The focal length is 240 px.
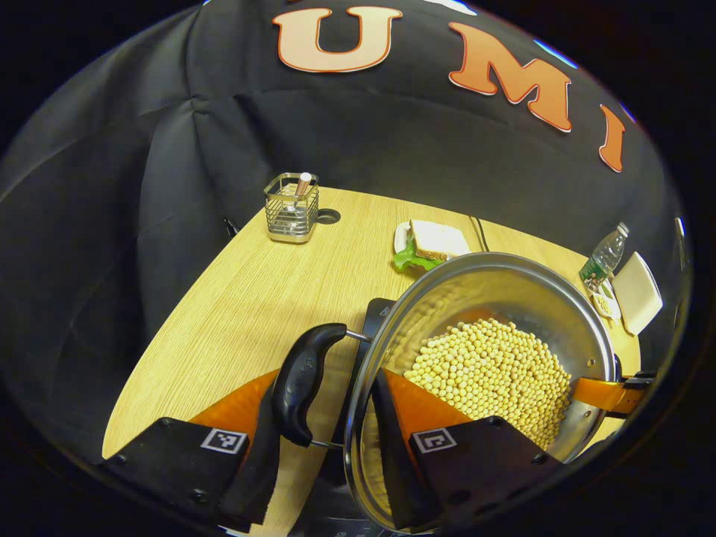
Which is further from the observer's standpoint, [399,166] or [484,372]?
[399,166]

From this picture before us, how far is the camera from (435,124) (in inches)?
14.42

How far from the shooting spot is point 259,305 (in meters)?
0.31

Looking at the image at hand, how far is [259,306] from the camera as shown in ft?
1.01

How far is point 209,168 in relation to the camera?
47.7cm

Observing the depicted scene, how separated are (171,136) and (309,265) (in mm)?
518

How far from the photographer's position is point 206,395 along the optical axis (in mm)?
199

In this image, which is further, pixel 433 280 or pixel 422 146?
pixel 422 146

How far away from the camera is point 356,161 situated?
18.21 inches

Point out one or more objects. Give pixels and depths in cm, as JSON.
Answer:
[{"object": "shiny steel pot", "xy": [500, 287], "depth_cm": 19.8}]

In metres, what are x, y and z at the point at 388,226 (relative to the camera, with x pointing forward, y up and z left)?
(0.458, 0.093, -0.060)

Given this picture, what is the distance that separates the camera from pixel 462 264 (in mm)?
174

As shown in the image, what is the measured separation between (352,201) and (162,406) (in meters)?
0.55

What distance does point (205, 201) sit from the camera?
533 millimetres

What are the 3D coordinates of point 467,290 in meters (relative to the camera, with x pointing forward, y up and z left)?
(0.193, -0.021, -0.096)

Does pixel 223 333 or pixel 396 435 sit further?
pixel 223 333

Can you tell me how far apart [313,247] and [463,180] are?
1.157ft

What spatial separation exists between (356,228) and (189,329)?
13.64 inches
